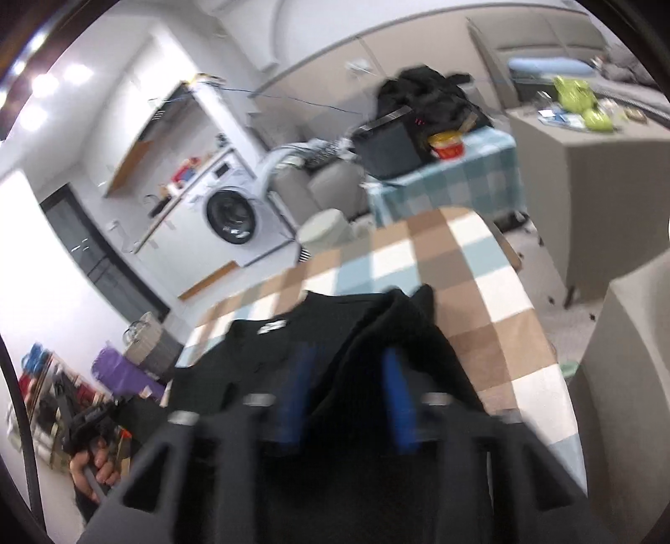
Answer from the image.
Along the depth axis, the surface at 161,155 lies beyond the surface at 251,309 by 153 cm.
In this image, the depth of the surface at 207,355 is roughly 45 cm.
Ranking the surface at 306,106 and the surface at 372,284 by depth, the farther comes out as the surface at 306,106.
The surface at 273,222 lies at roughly 192 cm from the camera.
